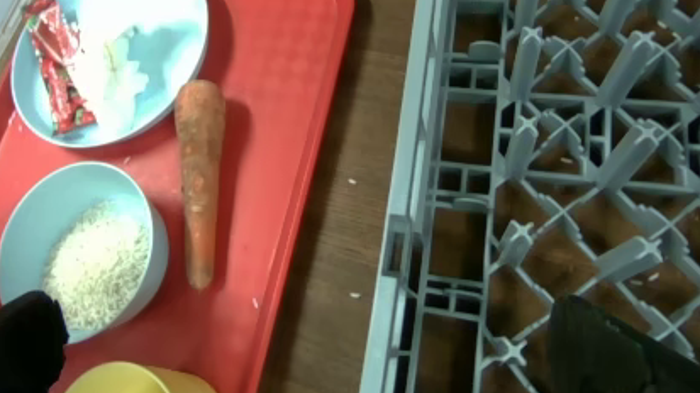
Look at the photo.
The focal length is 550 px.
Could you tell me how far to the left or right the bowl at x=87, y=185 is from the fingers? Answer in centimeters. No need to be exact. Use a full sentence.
The arm's lateral step to align the jaws with the bowl at x=87, y=185 is 15 centimetres to the left.
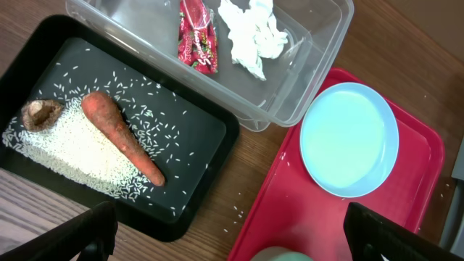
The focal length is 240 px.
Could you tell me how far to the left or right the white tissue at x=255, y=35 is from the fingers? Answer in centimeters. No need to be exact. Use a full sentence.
The arm's lateral step to align the jaws with the white tissue at x=255, y=35 is 3 centimetres to the right.
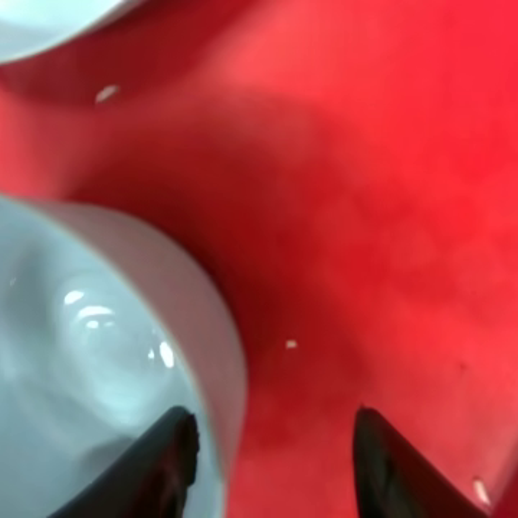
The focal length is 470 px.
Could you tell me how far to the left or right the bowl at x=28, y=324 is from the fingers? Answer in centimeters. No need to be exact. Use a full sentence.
The arm's lateral step to align the jaws with the bowl at x=28, y=324 is 8 centimetres to the left.
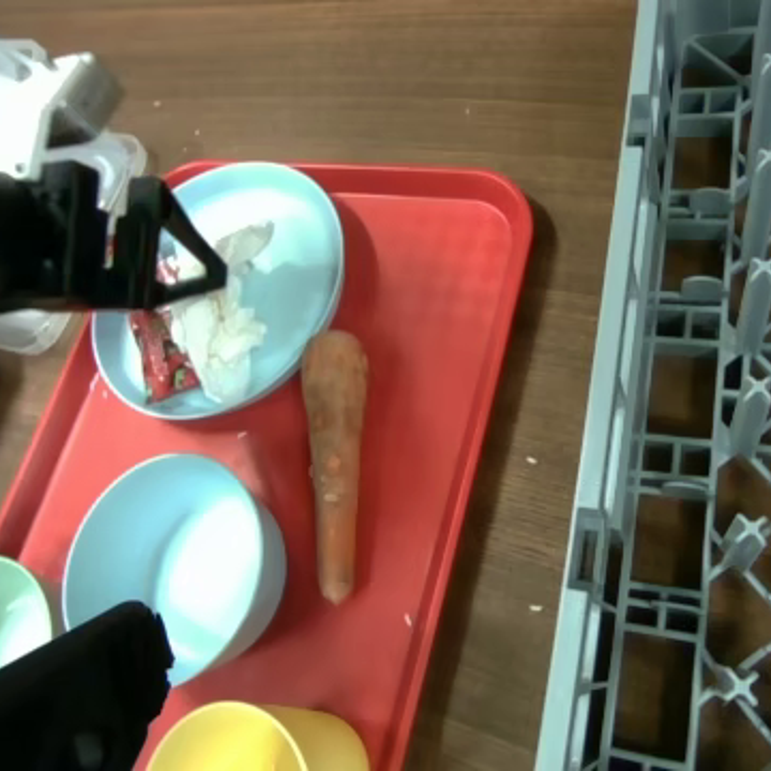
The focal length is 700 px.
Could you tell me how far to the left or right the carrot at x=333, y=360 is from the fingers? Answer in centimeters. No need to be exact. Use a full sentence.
The arm's lateral step to align the jaws with the carrot at x=333, y=360 is 8 centimetres to the left.
